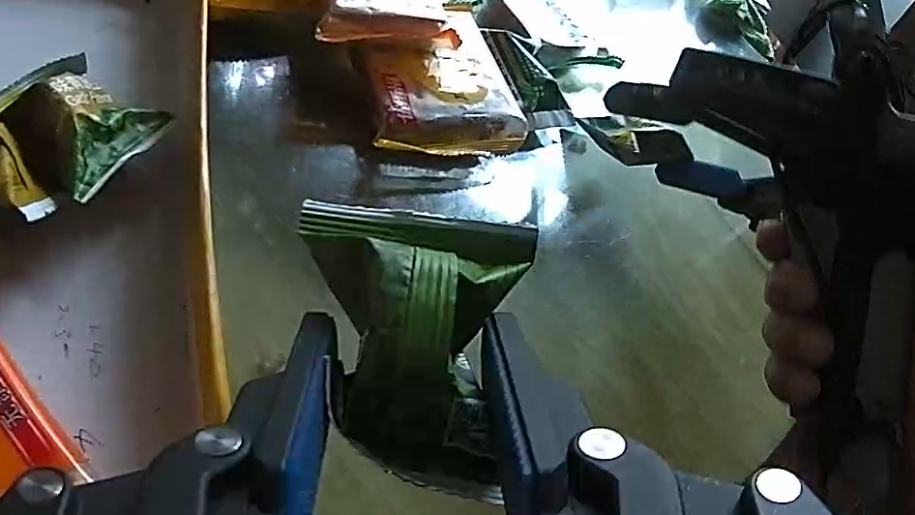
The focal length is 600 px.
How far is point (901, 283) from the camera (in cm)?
15.7
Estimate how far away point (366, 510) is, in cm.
18.9
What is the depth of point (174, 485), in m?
0.067
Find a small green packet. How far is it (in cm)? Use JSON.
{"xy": [419, 280], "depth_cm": 10.9}
